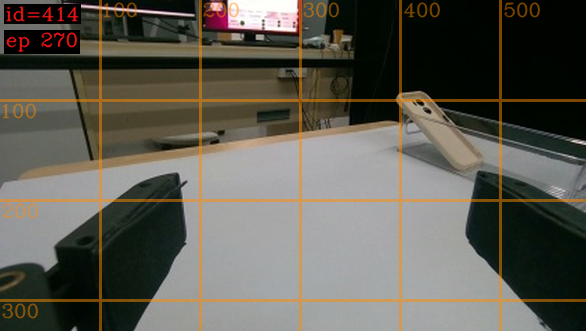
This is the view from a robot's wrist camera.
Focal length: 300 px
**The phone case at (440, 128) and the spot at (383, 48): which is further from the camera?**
spot at (383, 48)

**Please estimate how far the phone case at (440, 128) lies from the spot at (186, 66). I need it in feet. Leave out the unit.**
3.0

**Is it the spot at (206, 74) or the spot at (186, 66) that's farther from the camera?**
spot at (206, 74)

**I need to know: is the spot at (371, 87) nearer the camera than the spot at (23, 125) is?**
no

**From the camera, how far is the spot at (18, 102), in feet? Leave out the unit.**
3.6

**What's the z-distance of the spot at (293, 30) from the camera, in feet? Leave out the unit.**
6.2

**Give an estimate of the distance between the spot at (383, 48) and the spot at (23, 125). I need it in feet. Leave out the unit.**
5.2

